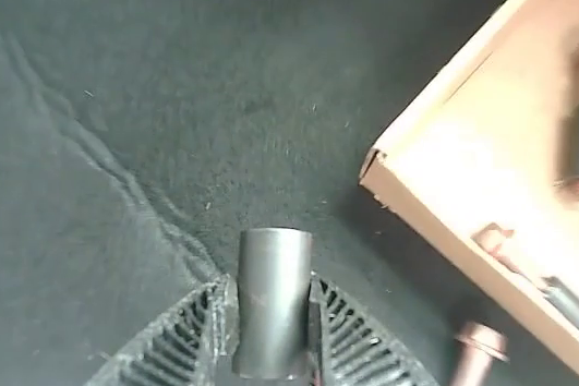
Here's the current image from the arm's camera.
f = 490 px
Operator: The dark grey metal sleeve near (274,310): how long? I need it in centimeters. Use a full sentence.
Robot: The longest visible dimension of the dark grey metal sleeve near (274,310) is 3.8 cm.
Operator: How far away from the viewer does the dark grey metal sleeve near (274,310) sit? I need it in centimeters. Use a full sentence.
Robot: The estimated depth of the dark grey metal sleeve near (274,310) from the camera is 12.5 cm.
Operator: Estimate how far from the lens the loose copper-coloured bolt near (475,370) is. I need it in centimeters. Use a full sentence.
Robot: The loose copper-coloured bolt near (475,370) has a depth from the camera of 21.1 cm.
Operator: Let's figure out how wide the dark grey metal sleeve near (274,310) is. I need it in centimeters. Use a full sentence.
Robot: The true width of the dark grey metal sleeve near (274,310) is 1.8 cm.
